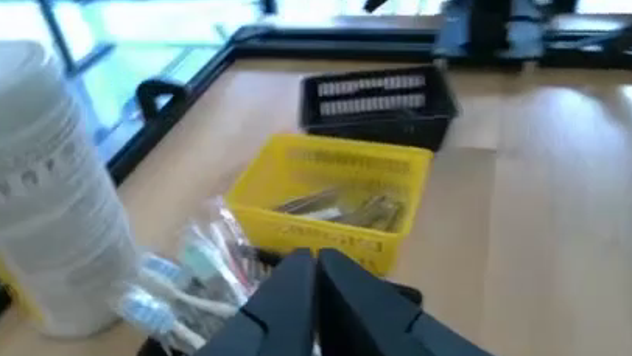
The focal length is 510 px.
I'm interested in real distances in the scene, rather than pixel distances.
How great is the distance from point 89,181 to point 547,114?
0.478 meters

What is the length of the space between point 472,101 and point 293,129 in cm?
21.3

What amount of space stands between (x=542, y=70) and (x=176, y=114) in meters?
0.466

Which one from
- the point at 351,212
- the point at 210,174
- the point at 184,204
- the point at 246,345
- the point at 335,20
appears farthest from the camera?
the point at 335,20

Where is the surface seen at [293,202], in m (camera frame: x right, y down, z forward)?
(-0.022, 0.023, 0.469)

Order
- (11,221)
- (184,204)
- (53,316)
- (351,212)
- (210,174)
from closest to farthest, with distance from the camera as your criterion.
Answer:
(11,221)
(53,316)
(351,212)
(184,204)
(210,174)

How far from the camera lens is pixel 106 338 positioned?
0.383 meters

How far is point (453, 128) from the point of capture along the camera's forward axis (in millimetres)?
572

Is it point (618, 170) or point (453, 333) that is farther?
point (618, 170)

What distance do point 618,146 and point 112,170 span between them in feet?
1.707

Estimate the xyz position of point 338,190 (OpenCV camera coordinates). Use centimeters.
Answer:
(2.0, 1.2, 48.6)

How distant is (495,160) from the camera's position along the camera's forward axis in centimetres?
51.9

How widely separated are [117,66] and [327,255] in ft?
10.880

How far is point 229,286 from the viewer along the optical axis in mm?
336

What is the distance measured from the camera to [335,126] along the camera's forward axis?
1.647 ft

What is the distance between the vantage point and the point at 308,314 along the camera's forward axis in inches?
2.94

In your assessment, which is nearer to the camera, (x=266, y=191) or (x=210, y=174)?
(x=266, y=191)

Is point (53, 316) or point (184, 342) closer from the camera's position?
point (184, 342)

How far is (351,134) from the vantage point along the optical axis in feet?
1.683

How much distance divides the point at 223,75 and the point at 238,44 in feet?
0.229

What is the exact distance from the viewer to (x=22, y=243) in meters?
0.318

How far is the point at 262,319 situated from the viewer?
71mm

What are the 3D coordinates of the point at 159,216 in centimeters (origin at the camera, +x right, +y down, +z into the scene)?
(-15.9, 3.9, 49.5)
